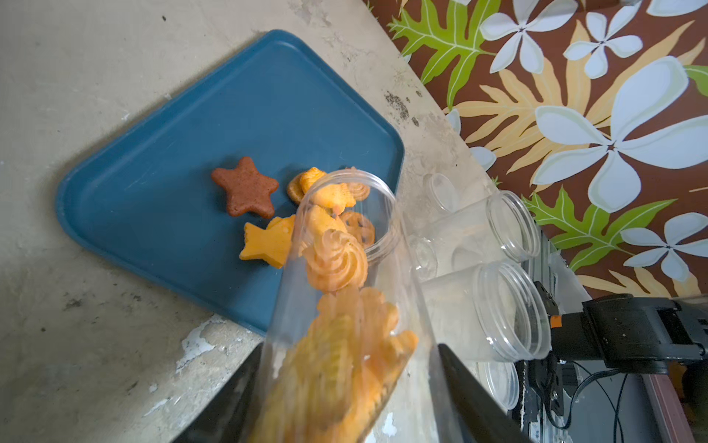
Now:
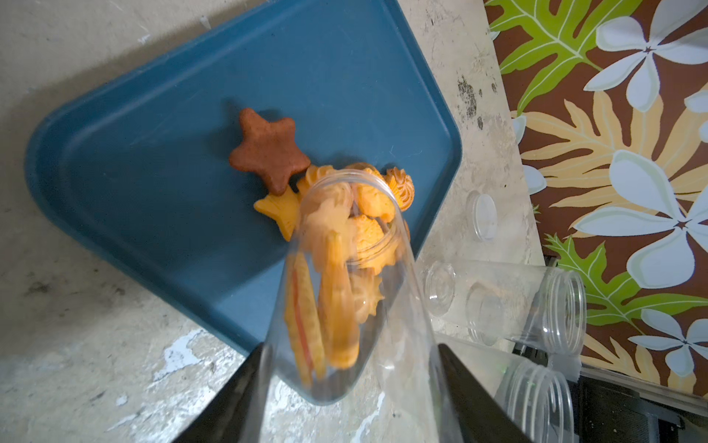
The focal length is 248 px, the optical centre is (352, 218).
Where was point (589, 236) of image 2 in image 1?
[548, 185]
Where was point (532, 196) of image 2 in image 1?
[488, 171]
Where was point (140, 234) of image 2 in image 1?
[146, 250]
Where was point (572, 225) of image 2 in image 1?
[531, 182]
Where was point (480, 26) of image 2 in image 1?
[392, 53]
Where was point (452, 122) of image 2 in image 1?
[387, 124]
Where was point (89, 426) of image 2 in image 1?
[129, 412]
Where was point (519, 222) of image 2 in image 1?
[481, 191]
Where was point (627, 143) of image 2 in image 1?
[540, 100]
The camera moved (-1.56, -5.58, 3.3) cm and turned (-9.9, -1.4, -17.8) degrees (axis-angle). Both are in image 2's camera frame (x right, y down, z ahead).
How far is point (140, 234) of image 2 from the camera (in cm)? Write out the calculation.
Same point in image 1: (146, 250)
Lens distortion: small
Without the rotation = (146, 250) rotated by (9.9, 1.4, 17.8) degrees = (160, 144)
Parallax in y = 144 - 234 = -90 px
Pixels from centre = 144 - 218 = -74 px
Depth = (focal length · move down - pixels from centre · move ahead) / parallax = (248 · (-5.58) - (-74) · 3.3) / (-90) = (-1383.84 - (-244.2)) / (-90) = -1139.64 / (-90) = 12.7 cm
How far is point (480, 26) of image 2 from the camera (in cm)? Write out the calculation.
Same point in image 1: (392, 53)
Lens distortion: small, but non-square pixels can throw off triangulation
Depth ≈ 41.3 cm
